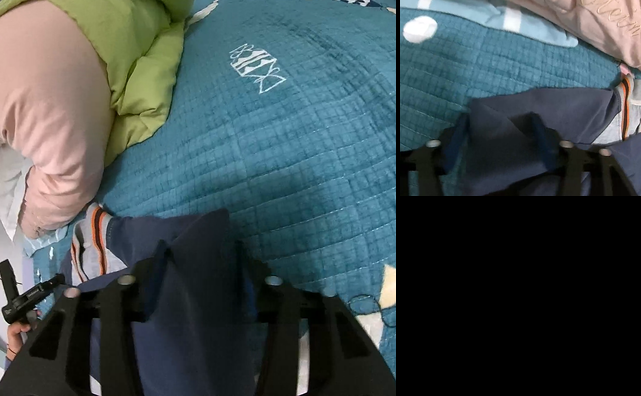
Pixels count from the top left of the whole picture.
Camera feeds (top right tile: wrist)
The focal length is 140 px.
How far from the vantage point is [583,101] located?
14.6cm

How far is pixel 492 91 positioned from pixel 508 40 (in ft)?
0.188

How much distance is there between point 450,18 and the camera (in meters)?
0.124

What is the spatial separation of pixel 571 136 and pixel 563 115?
0.081 ft

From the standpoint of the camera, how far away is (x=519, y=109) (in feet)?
0.429

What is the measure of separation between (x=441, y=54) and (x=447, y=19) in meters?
0.045

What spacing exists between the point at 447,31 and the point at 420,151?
4.69 inches

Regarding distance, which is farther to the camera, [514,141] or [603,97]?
[603,97]

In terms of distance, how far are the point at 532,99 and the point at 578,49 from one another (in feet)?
0.306

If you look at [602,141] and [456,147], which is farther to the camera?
[602,141]

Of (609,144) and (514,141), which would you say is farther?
(609,144)

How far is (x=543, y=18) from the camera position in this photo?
152 millimetres

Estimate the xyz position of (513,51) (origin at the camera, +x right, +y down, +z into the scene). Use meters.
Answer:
(-0.006, -0.047, 0.140)

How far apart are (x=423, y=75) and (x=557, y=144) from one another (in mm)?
126

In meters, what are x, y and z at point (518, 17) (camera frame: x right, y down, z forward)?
(0.000, -0.090, 0.143)

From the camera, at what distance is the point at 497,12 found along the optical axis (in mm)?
136

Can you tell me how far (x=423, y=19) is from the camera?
4.49 inches

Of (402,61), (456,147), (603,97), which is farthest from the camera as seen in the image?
(603,97)

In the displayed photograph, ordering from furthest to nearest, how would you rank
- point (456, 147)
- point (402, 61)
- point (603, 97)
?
point (603, 97) → point (402, 61) → point (456, 147)

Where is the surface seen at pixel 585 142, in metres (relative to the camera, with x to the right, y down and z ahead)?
(0.074, 0.051, 0.144)

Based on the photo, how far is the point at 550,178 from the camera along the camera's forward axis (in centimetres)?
11.8

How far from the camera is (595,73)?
16.7 cm

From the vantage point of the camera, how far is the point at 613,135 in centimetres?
15.5
